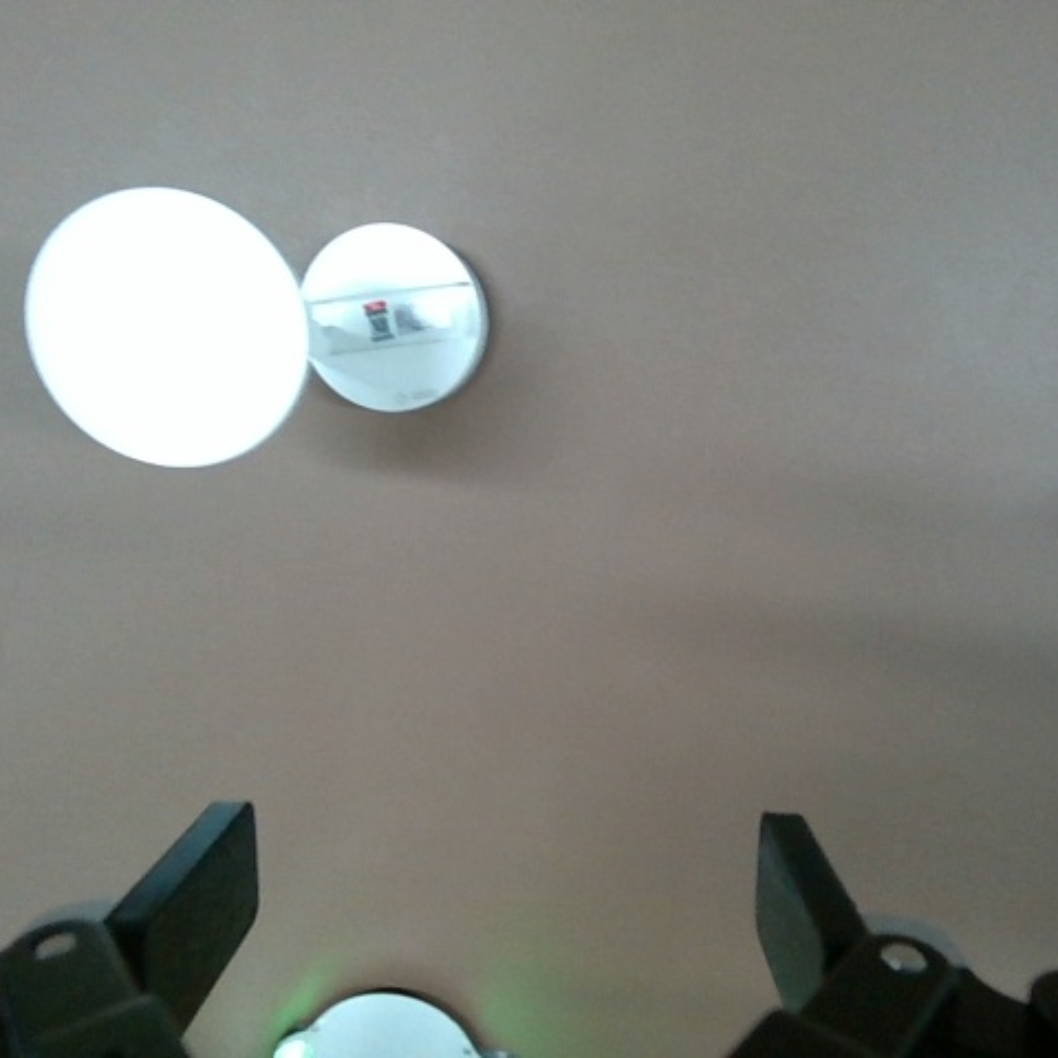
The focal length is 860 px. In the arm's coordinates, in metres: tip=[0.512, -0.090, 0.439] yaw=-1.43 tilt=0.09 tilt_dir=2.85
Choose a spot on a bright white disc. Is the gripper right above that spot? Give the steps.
Bright white disc: at (166, 309)
Going straight down, the gripper lands at: (571, 521)
Offset right in the picture ≈ -0.164 m
Offset up in the picture ≈ 0.126 m
Picture right, in the arm's axes = (cos(yaw), sin(yaw)) = (cos(-1.43), sin(-1.43)) = (0.140, -0.990)
Picture up, in the arm's axes = (-sin(yaw), cos(yaw)) = (0.990, 0.140)
Move = offset right · picture right + offset up · picture up = -0.164 · (0.140, -0.990) + 0.126 · (0.990, 0.140) = (0.102, 0.180) m
Goal = tip + move = (0.512, -0.090) + (0.102, 0.180) = (0.614, 0.090) m
Distance to move = √(0.102² + 0.180²) = 0.207 m
Lined up (within 0.02 m)? 0.207 ≥ 0.02, so no
